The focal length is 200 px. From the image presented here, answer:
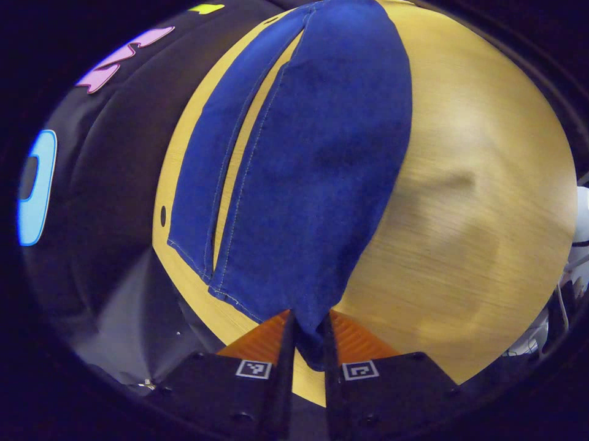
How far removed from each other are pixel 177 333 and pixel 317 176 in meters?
0.689

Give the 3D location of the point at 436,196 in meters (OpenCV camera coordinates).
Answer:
(0.078, -0.016, 0.087)

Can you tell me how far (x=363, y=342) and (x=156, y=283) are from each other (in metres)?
0.650

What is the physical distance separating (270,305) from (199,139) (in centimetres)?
29.8

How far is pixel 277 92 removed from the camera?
16.0 cm

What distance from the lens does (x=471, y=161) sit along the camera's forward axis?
2.82 inches

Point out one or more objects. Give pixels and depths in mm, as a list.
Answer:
- table (472, 202): 73 mm

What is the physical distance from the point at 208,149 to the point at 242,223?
0.507ft

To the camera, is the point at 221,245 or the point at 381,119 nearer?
the point at 381,119

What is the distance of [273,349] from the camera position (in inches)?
3.05

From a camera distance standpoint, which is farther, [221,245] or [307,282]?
[221,245]

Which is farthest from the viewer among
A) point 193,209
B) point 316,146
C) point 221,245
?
point 193,209

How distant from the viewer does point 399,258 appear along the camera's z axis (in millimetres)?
99

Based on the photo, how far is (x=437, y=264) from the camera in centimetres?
8.5

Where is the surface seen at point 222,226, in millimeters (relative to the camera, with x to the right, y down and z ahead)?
(-81, 8, 209)

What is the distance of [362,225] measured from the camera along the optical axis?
4.44 inches

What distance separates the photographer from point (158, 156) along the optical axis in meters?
0.460

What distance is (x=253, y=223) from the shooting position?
0.169m
